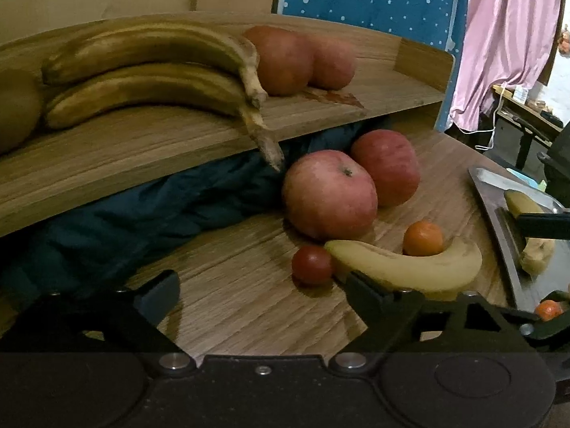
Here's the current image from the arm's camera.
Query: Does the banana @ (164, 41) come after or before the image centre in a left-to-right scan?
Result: Before.
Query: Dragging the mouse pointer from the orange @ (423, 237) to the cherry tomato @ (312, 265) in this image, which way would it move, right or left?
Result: Left.
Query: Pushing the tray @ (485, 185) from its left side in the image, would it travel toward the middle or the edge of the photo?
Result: The edge.
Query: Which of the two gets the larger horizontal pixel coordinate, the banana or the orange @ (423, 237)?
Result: The orange.
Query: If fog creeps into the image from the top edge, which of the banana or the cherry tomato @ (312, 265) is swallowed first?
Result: The banana.
